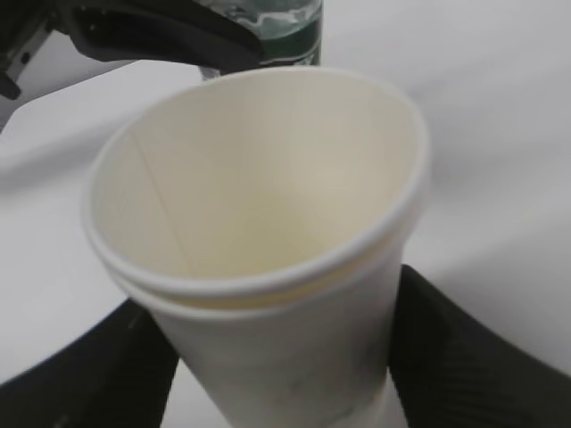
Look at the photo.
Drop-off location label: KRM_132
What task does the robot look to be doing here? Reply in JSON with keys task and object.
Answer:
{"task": "holding or grasping a cup", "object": "white cup"}
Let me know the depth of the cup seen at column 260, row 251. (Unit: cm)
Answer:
15.1 cm.
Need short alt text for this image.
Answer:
White cup close up at a dark gripper
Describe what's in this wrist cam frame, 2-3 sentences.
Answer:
A white cup with a pale cream interior fills the middle of the frame, tilted so its open rim faces the camera. Dark gripper parts show at the upper left and along the bottom, and a greenish translucent object is partly visible at the top. The background is a plain, blurry white-grey surface.
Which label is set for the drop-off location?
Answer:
KRM_132
